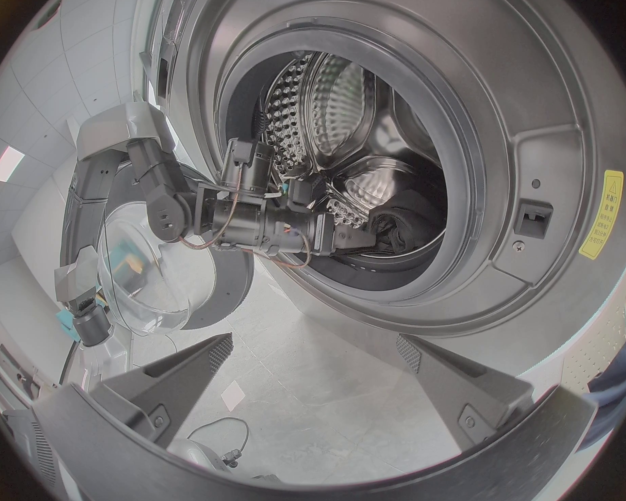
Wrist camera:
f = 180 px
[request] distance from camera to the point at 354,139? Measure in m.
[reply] 0.369 m or so.
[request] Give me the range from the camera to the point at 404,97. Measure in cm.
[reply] Somewhere near 6.6 cm.
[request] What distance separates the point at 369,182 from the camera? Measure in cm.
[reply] The camera is 43.4 cm from the point at 369,182.
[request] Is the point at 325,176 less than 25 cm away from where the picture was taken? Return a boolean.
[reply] False
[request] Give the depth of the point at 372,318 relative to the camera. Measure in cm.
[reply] Around 27.4 cm.
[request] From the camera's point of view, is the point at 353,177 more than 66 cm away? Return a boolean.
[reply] False
